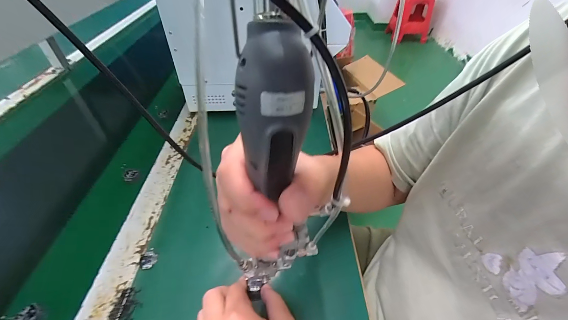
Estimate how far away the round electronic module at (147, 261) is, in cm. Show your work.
Endpoints: (148, 250), (148, 269)
Real size ≈ 2.6 cm
Apparent size = 269 − 250 = 19 px
Focal length ≈ 250 px
Depth = focal length × real size / apparent size = 250 × 2.6 / 19 = 34.2 cm
